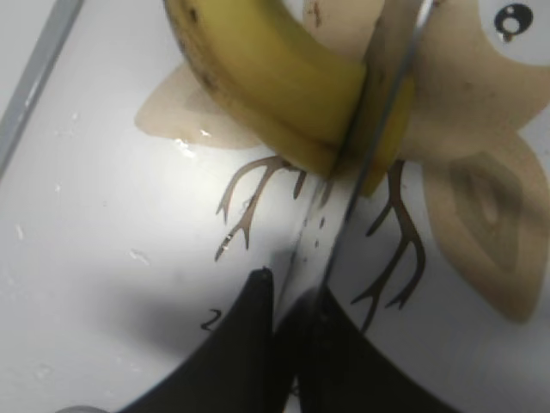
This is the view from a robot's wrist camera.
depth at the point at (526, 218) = 134 millimeters
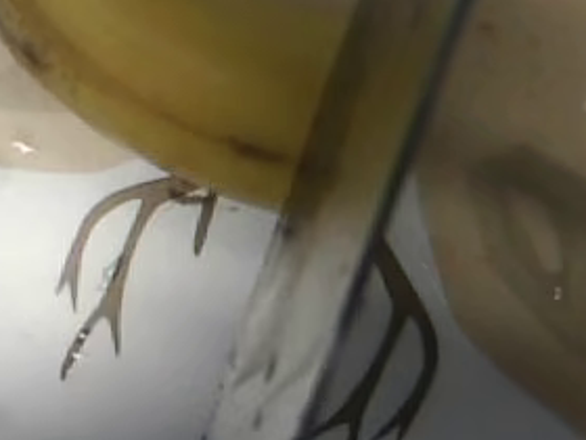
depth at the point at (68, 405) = 182 millimeters
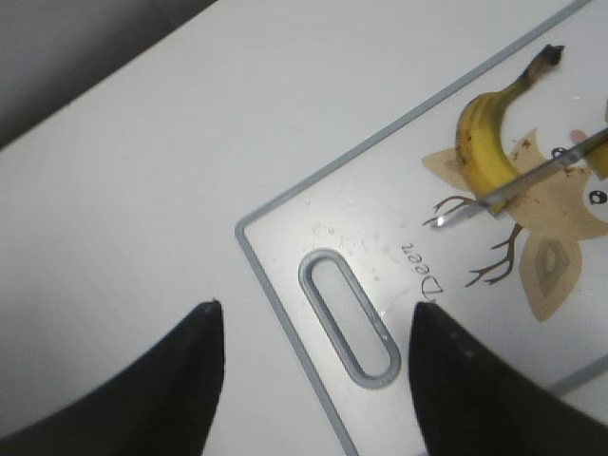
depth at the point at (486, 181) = 318 millimeters
